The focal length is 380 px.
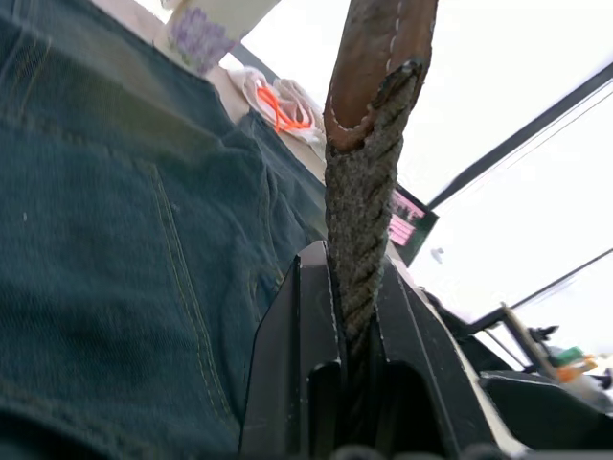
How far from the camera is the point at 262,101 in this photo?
536 mm

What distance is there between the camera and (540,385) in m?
0.162

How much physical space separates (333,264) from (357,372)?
0.019 metres

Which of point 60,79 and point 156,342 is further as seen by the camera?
point 60,79

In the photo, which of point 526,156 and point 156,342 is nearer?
point 156,342

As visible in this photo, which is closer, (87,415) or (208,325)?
(87,415)

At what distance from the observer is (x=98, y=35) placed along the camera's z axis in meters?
0.297

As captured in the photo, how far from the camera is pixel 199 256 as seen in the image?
0.223 meters

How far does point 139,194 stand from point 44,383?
0.121 m

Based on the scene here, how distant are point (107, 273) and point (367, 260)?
0.143 meters

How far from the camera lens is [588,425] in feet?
0.522

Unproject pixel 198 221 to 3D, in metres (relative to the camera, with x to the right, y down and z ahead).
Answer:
(-0.070, -0.005, 0.244)

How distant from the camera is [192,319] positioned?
18.9 cm

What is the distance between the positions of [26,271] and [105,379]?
0.163 feet

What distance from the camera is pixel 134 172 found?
0.225m

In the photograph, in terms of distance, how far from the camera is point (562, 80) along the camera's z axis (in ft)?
3.516

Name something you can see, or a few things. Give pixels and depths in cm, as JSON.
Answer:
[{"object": "strap", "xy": [369, 163], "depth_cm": 6.2}]

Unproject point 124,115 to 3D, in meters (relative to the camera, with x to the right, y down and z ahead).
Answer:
(-0.121, -0.076, 0.248)
